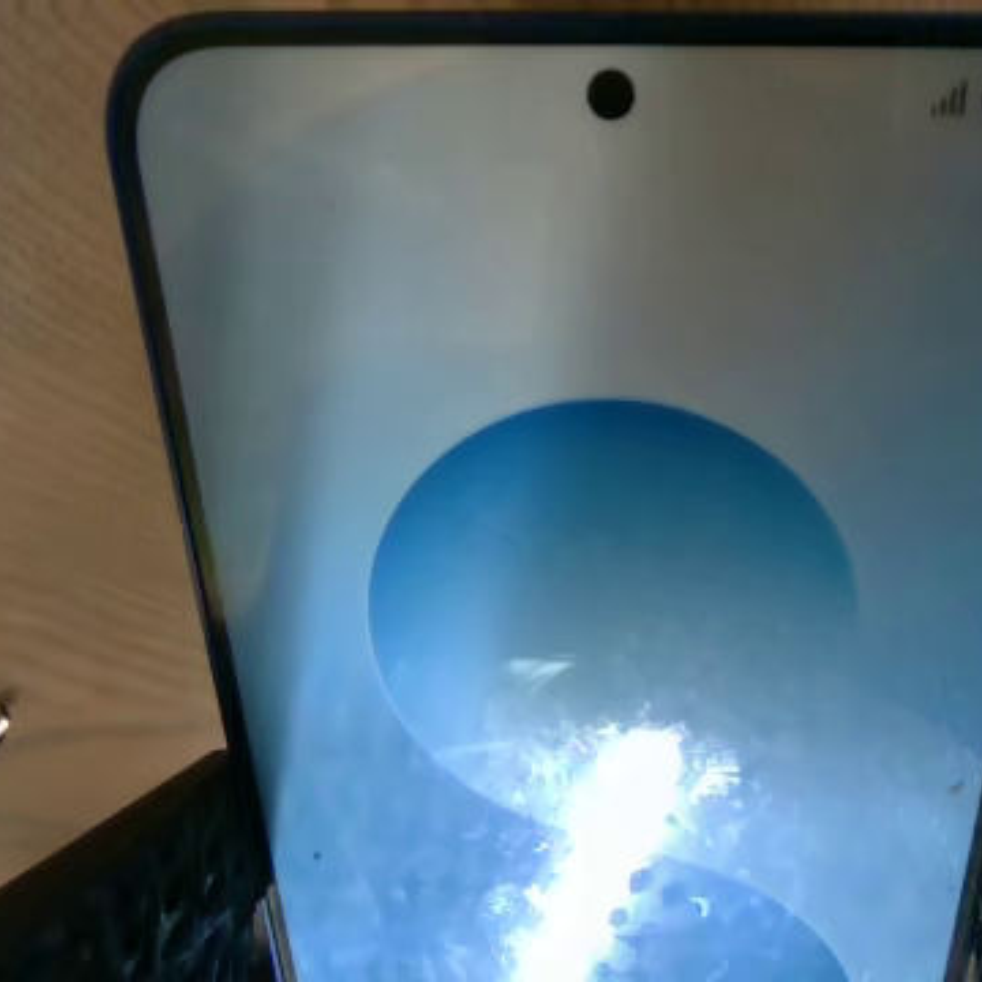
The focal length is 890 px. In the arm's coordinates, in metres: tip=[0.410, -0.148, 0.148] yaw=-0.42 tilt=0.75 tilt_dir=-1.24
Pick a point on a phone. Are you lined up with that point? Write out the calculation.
Phone: at (623, 287)
Spot straight below the gripper: (616, 806)
Offset right in the picture ≈ 0.016 m
Offset up in the picture ≈ 0.049 m
Picture right, in the arm's axes = (cos(yaw), sin(yaw)) = (cos(-0.42), sin(-0.42)) = (0.913, -0.408)
Picture up, in the arm's axes = (-sin(yaw), cos(yaw)) = (0.408, 0.913)
Move = offset right × picture right + offset up × picture up = 0.016 × (0.913, -0.408) + 0.049 × (0.408, 0.913) = (0.035, 0.038) m
New position = tip + move = (0.410, -0.148) + (0.035, 0.038) = (0.445, -0.110) m
Distance to move = √(0.035² + 0.038²) = 0.052 m
Lined up (within 0.02 m)? 0.052 ≥ 0.02, so no
